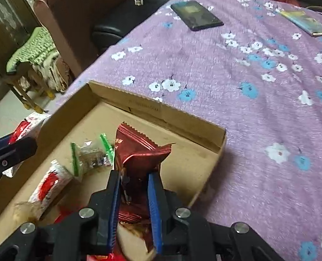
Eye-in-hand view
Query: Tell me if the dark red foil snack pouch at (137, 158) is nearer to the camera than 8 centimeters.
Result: nope
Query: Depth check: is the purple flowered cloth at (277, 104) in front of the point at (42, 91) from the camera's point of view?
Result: yep
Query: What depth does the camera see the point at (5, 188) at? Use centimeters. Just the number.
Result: 19.5
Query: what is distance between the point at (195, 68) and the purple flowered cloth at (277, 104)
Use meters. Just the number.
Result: 0.130
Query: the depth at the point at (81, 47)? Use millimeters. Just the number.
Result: 1152
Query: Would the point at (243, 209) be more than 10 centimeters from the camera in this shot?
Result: yep
